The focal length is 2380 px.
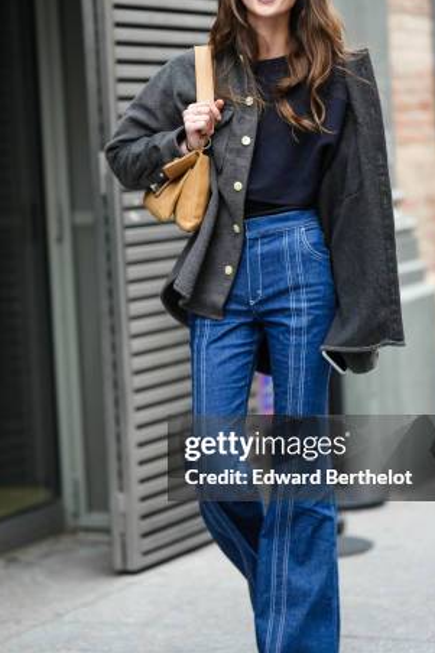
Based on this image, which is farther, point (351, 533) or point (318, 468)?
point (351, 533)

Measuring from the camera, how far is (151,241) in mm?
8508

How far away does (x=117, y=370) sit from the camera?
330 inches

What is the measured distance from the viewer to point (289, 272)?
19.4 ft

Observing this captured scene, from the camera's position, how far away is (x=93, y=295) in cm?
945

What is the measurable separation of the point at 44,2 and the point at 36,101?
1.33 feet

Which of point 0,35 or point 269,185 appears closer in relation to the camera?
point 269,185

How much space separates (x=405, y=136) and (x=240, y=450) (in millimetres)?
5436

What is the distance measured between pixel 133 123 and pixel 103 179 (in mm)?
2174

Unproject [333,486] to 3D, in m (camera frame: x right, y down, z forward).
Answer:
(0.29, 0.40, 6.02)

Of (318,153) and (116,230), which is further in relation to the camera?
(116,230)

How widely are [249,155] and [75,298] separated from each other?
12.1 ft

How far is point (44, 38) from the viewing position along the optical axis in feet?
30.5

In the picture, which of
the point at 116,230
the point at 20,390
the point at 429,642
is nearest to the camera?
the point at 429,642

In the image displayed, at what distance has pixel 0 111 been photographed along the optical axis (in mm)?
9567

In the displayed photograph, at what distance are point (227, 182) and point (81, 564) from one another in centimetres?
323

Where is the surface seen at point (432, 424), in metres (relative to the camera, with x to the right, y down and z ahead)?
(0.56, 0.25, 6.20)

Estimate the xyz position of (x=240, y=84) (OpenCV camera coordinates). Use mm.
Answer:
(58, -607, 5976)

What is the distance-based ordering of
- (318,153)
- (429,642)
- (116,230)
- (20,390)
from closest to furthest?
1. (318,153)
2. (429,642)
3. (116,230)
4. (20,390)

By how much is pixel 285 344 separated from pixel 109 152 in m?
0.69

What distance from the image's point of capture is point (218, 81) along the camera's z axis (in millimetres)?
5998

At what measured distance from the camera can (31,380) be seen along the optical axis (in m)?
9.73

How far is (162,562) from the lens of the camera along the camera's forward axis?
867 centimetres
